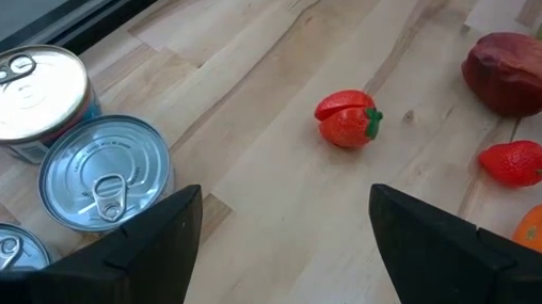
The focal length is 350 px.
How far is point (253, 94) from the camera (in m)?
0.31
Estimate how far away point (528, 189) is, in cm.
27.8
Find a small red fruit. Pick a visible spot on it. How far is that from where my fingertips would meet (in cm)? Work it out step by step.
Where the fingertips would meet: at (288, 197), depth ~ 11.0 cm
Small red fruit: at (515, 161), depth ~ 25.8 cm
Ahead = object depth - fingertip depth = 25.8 - 11.0 = 14.8 cm
Right of the fingertips ~ 18.5 cm
Down from the fingertips ~ 0.0 cm
Total distance = sqrt(ahead**2 + right**2 + down**2) = sqrt(14.8**2 + 18.5**2 + 0.0**2) = 23.7 cm
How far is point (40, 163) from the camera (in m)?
0.26
